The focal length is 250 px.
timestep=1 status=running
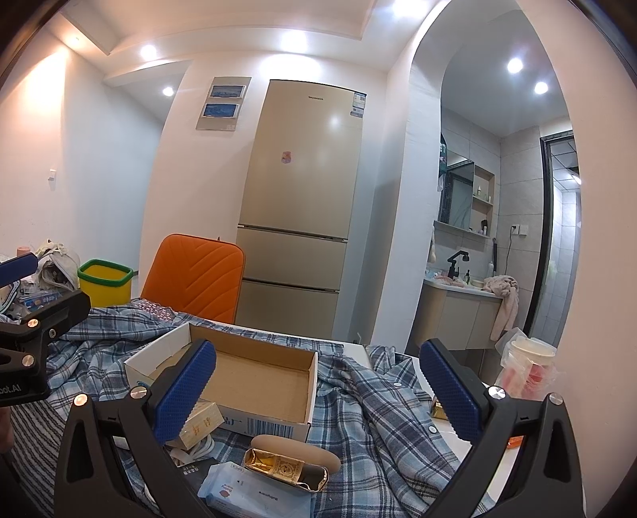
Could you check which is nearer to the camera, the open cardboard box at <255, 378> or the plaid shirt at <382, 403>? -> plaid shirt
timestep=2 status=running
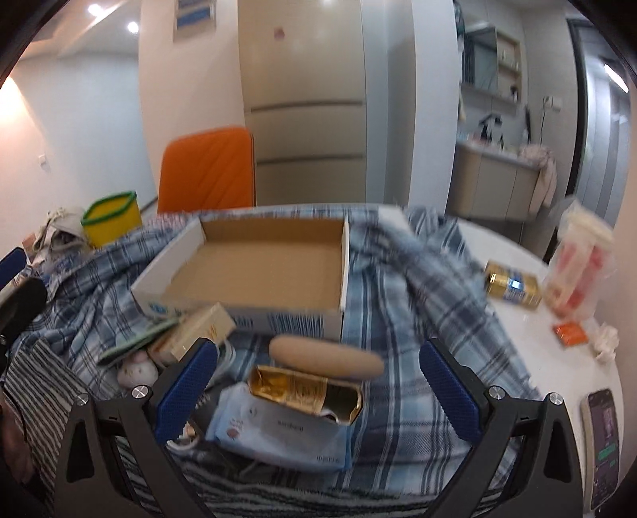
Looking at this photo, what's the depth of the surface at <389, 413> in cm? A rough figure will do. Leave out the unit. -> 15
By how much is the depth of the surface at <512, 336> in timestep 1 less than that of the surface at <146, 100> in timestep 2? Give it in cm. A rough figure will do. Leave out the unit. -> 78
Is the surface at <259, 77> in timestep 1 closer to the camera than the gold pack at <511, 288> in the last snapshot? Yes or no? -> no
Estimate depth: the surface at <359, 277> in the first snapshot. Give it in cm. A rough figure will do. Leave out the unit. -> 170
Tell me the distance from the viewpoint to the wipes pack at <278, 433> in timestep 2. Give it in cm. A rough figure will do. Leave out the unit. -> 11
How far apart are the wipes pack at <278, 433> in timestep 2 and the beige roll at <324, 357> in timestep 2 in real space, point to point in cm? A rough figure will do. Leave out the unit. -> 5
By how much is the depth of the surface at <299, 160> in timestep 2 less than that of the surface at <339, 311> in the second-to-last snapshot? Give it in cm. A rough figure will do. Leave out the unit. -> 74
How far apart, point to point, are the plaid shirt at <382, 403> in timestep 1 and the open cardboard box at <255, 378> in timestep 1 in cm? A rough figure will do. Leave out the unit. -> 19
